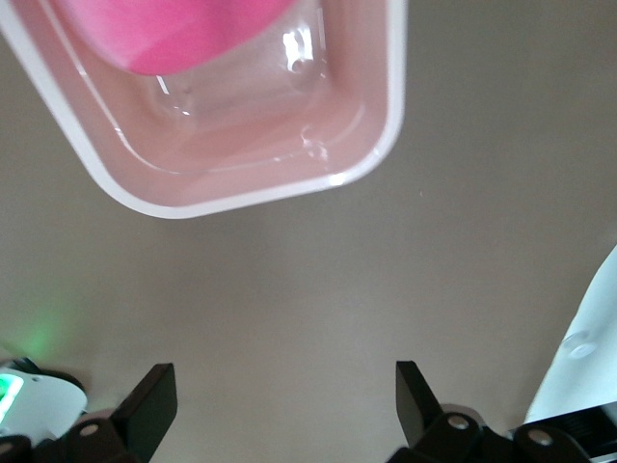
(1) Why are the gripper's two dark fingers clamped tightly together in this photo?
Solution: They aren't clamped together; the two fingers are spread apart with a wide gap between them.
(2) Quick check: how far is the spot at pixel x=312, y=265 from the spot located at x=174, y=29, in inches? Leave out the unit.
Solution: 14.1
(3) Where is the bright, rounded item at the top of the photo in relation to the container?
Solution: It appears to be in or just above the container.
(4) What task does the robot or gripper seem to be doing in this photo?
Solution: It seems to be picking up or placing something at a container, though the exact task isn't clear.
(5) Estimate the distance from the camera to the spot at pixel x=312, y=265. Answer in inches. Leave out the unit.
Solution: 21.8
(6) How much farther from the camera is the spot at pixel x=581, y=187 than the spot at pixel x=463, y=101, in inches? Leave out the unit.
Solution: 4.4
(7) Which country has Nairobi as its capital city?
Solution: Kenya
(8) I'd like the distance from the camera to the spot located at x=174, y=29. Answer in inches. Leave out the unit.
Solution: 10.8
